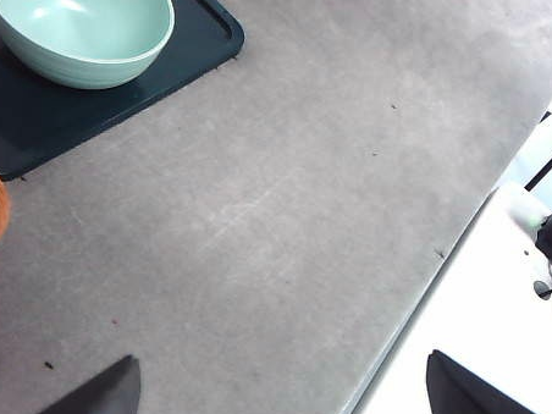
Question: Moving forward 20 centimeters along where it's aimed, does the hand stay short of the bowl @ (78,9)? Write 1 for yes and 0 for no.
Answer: 1

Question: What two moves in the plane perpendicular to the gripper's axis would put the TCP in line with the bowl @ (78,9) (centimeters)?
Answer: Move 15.9 centimeters to the left and 8.4 centimeters up.

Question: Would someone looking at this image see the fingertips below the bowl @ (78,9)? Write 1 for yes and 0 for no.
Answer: 1.

